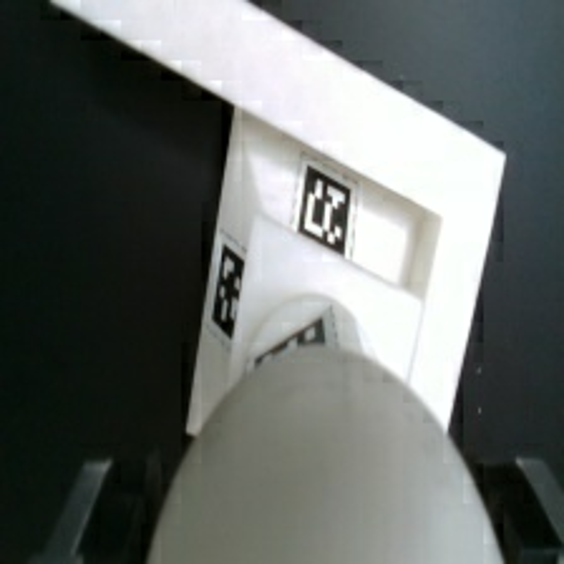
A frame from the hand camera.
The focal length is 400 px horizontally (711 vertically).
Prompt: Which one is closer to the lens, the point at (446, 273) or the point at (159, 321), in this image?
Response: The point at (446, 273).

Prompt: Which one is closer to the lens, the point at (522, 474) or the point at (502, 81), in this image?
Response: The point at (522, 474).

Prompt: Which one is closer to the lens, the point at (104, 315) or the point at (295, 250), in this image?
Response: The point at (295, 250).

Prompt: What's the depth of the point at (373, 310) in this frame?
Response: 12.8 centimeters.

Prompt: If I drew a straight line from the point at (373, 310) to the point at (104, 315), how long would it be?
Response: 12.7 centimeters.

